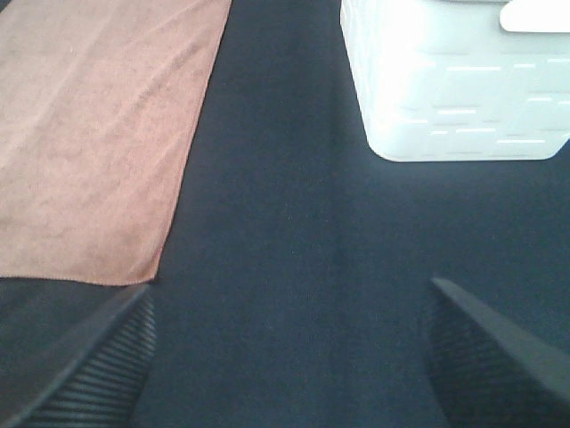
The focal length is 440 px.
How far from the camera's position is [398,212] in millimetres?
436

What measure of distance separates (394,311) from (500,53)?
8.82 inches

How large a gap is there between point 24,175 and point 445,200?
0.42 meters

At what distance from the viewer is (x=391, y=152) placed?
1.510 feet

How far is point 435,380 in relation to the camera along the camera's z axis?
0.369 ft

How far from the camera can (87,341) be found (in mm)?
87

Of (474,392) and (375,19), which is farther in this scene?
(375,19)

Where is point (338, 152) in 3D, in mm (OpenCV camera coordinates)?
(59, -50, 486)

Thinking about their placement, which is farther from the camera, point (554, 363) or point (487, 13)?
point (487, 13)

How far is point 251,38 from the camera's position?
0.62 metres

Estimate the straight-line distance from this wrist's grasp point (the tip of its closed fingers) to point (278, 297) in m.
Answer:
0.26

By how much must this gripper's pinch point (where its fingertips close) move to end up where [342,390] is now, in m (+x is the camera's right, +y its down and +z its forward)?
(0.042, 0.110, 0.212)

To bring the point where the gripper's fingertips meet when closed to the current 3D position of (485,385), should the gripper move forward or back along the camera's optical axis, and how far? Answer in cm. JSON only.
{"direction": "back", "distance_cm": 3.2}

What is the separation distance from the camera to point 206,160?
18.70 inches

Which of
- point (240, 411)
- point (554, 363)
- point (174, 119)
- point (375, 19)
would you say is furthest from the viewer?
point (174, 119)

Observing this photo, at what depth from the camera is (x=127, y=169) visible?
46.4 cm

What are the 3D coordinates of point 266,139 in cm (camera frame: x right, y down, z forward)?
(-2.1, -6.6, 49.7)

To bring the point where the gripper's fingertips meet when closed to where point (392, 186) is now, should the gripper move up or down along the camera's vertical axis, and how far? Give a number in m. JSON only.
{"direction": "up", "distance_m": 0.043}

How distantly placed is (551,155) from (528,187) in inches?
1.84

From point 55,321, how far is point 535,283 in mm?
400

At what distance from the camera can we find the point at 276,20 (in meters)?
0.65

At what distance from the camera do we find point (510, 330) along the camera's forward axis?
90 mm

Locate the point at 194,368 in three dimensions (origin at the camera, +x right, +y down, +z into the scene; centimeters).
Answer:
(-6.9, 12.9, 34.1)

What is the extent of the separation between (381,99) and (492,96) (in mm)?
95

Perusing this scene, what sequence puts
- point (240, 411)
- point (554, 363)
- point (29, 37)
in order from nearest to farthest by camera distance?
point (554, 363)
point (240, 411)
point (29, 37)

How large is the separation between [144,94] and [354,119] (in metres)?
0.25

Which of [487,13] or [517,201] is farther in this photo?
[517,201]
